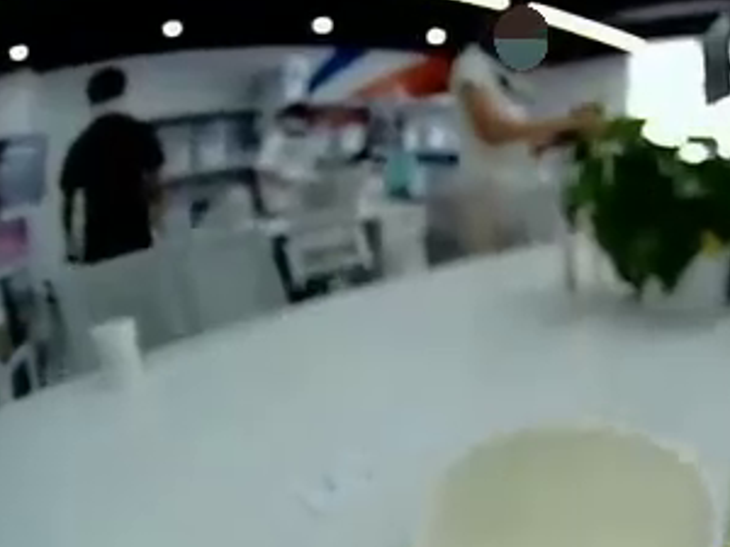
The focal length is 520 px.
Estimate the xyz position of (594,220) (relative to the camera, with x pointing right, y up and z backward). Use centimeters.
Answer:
(34.6, 8.8, -73.7)

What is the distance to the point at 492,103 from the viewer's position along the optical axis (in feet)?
5.507

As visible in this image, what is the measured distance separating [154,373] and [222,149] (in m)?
5.020

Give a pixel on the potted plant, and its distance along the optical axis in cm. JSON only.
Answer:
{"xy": [675, 210], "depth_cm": 63.3}

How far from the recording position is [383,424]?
0.523 meters

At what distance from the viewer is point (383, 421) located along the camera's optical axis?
1.732 feet

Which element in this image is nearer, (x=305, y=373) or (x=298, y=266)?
(x=305, y=373)

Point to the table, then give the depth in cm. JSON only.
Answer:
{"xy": [208, 472], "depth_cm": 47.4}

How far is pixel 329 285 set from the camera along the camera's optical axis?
10.699 ft

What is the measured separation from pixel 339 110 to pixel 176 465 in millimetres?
6052

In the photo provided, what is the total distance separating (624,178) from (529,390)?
1.163ft

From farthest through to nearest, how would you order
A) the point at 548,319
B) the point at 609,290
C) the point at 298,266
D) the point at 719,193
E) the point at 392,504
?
1. the point at 298,266
2. the point at 609,290
3. the point at 548,319
4. the point at 719,193
5. the point at 392,504

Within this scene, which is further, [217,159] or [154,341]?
[217,159]

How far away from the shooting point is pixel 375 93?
6419 millimetres

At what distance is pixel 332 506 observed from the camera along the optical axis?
0.393m

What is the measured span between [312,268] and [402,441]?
2708mm

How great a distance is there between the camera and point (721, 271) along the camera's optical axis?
68.1cm

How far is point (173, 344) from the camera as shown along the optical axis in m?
0.965

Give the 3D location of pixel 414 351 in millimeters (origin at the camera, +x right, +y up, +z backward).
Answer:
(70, -109, -723)
